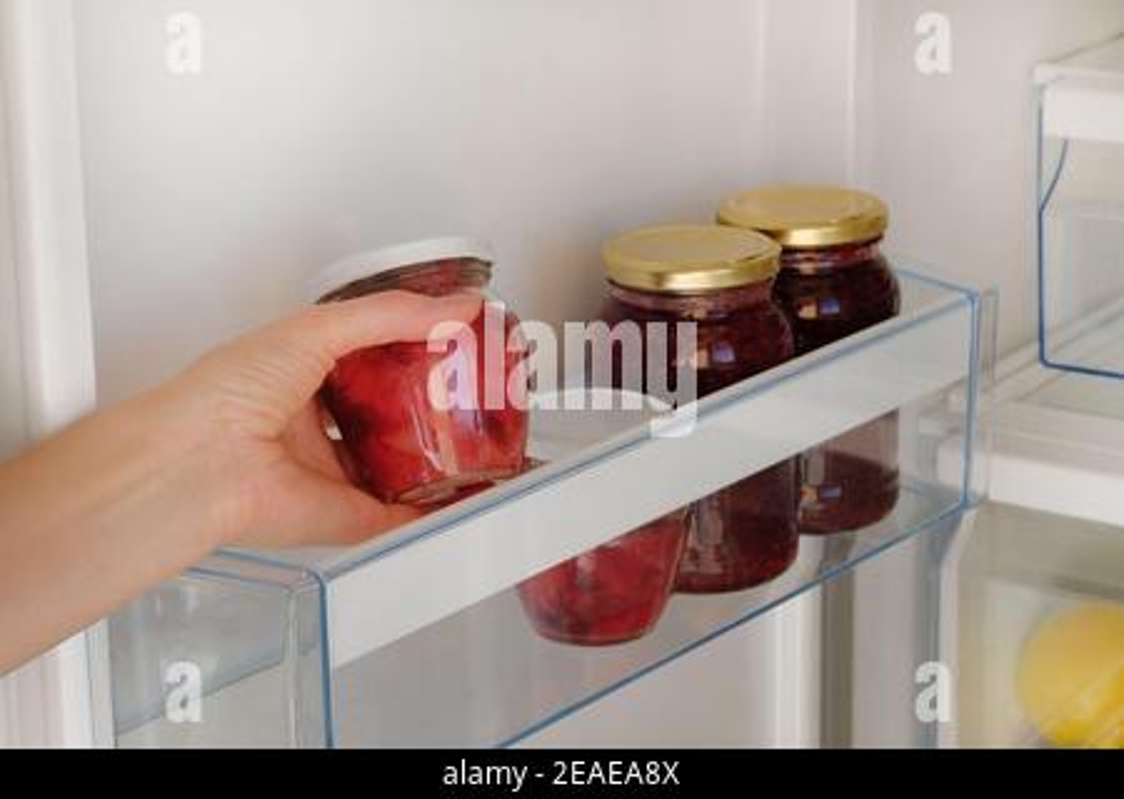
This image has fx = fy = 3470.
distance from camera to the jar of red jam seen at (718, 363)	1.36 m.
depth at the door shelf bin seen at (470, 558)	1.21 m.
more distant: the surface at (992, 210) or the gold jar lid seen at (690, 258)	The surface at (992, 210).
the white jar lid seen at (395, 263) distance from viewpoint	1.26 m.
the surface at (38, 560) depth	1.18 m.
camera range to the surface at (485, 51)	1.36 m.
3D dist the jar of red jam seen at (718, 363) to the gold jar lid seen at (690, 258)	0.04 m.
